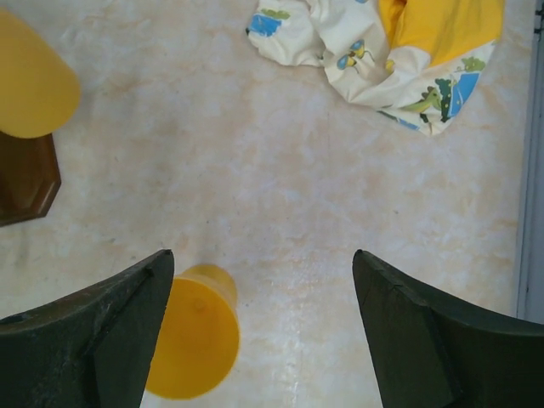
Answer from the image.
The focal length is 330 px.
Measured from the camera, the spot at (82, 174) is 0.391 metres away.
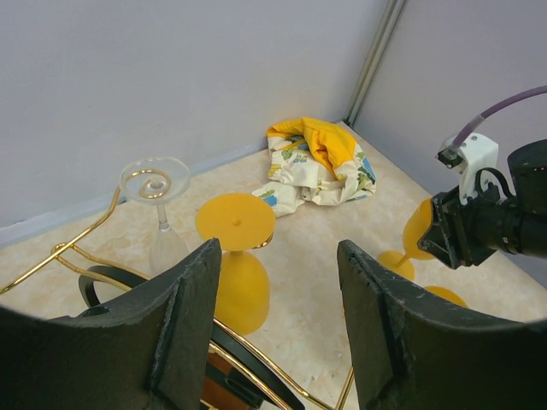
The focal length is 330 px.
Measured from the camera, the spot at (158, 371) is 0.075 metres away.
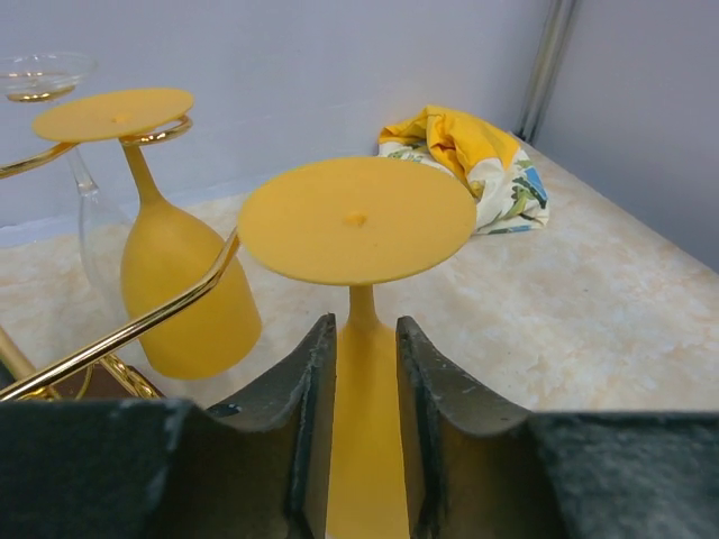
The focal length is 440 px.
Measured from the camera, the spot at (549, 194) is 0.634 metres away.
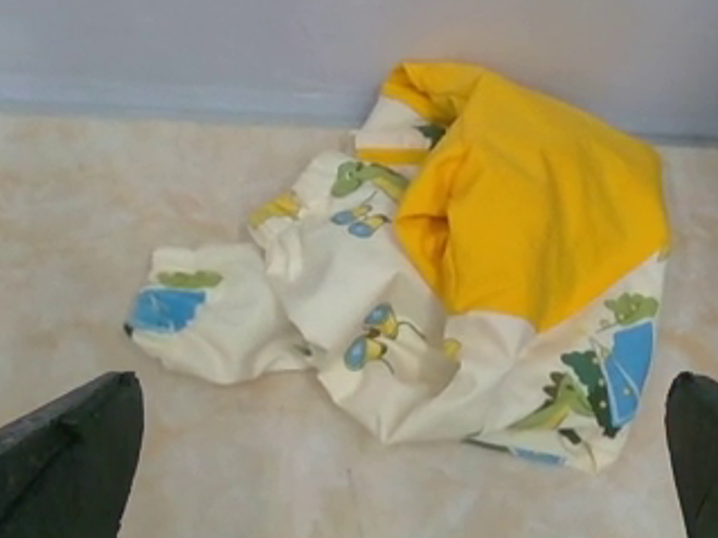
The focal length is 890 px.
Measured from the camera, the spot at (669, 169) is 0.604 metres away.
